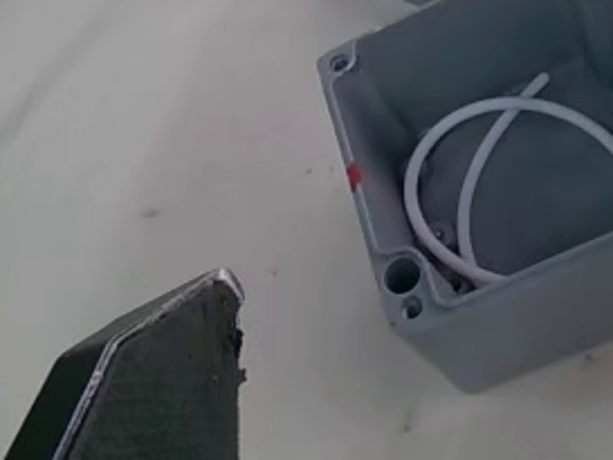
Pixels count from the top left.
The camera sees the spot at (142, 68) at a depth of two hundred seventy-five millimetres.
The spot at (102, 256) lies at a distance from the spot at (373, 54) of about one hundred one millimetres.
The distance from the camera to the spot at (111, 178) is two hundred sixty-three millimetres.
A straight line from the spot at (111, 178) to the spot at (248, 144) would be forty-six millimetres long.
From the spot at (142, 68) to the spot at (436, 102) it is one hundred three millimetres.
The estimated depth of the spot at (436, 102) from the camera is two hundred fourteen millimetres.
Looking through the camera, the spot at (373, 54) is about one hundred ninety-nine millimetres away.
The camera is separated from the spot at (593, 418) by one hundred seventy-six millimetres.
